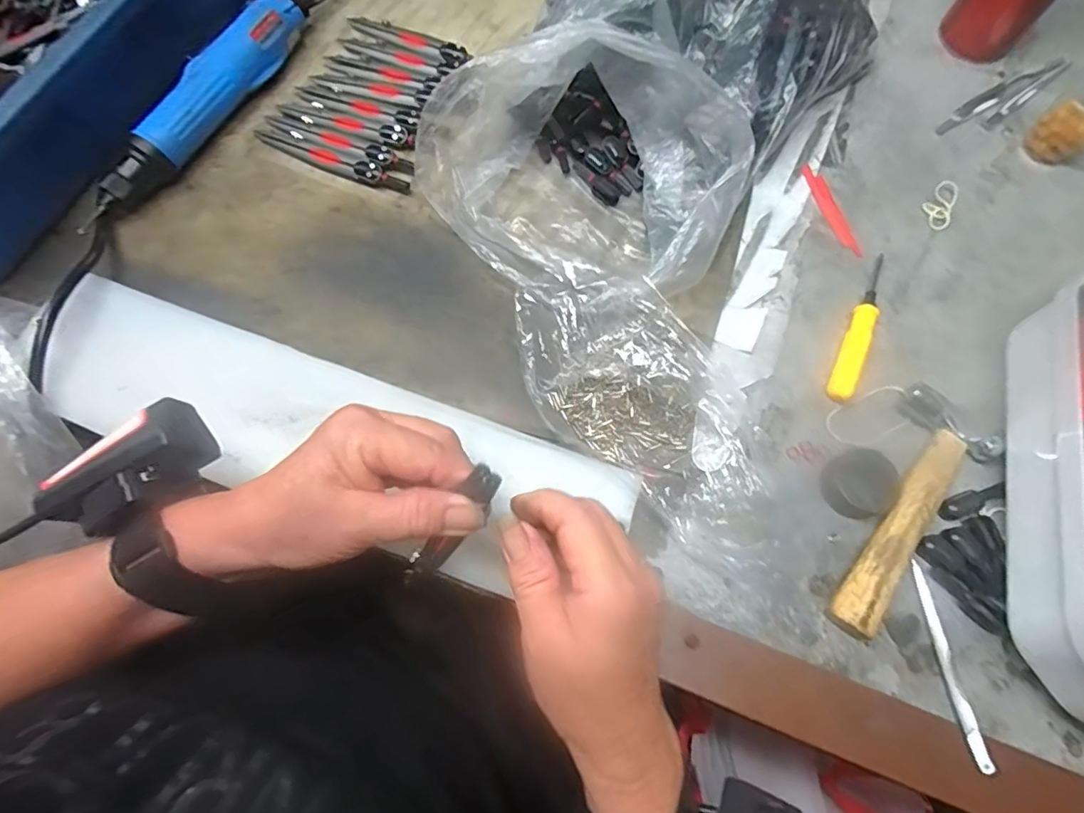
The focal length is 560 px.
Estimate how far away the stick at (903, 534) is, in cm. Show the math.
Edge pixels: (948, 430), (846, 631)
Physical size across the line of sight ≈ 13.2 cm
Apparent size = √((948 − 846)² + (631 − 430)²) = 225 px
Distance from the camera = focal length × physical size ÷ apparent size = 560 × 13.2 ÷ 225 = 32.9 cm
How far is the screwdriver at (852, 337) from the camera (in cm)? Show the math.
Edge pixels: (883, 254), (832, 400)
Physical size across the line of sight ≈ 10.4 cm
Apparent size = √((883 − 832)² + (400 − 254)²) = 155 px
Distance from the camera = focal length × physical size ÷ apparent size = 560 × 10.4 ÷ 155 = 37.6 cm
